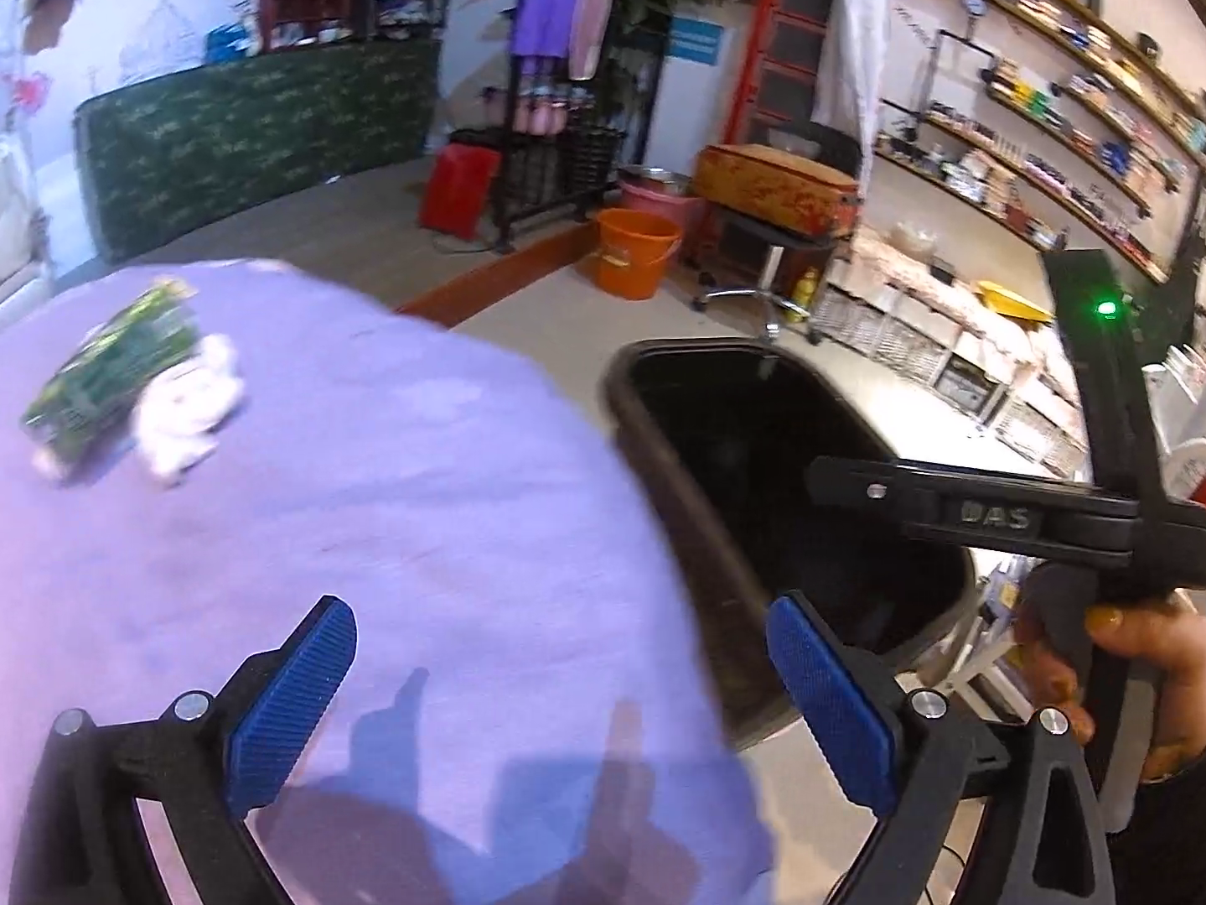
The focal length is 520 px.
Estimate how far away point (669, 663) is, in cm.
17.5
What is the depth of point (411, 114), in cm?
223.0
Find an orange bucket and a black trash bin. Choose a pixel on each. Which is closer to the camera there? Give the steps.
Orange bucket: at (638, 244), depth ≈ 156.6 cm
Black trash bin: at (722, 425), depth ≈ 46.0 cm
Depths: 46.0 < 156.6
Closer: black trash bin
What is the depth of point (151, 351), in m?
0.198
